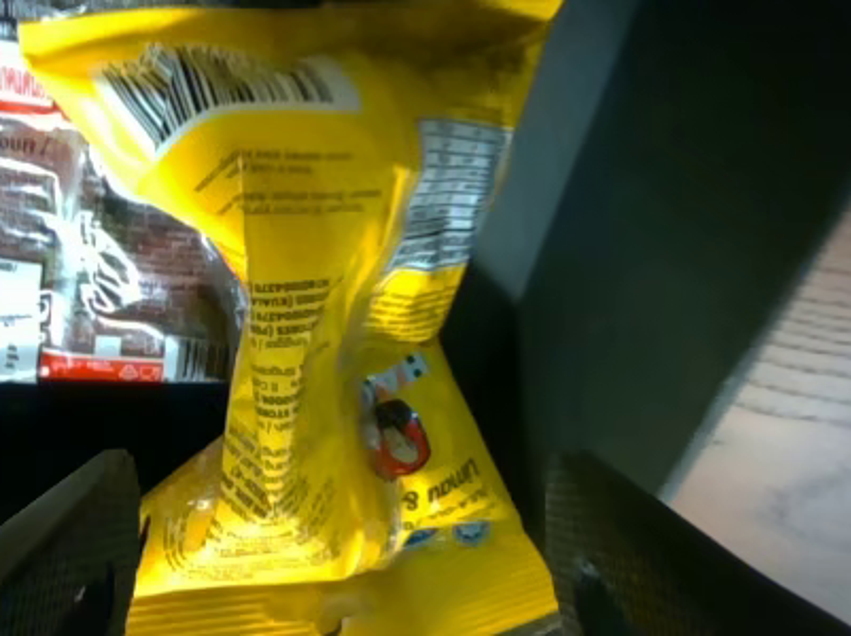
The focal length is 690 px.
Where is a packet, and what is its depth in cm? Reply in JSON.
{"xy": [302, 128], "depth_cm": 11.8}
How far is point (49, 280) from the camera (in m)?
0.163
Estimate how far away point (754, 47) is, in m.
0.123
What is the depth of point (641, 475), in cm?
13.8
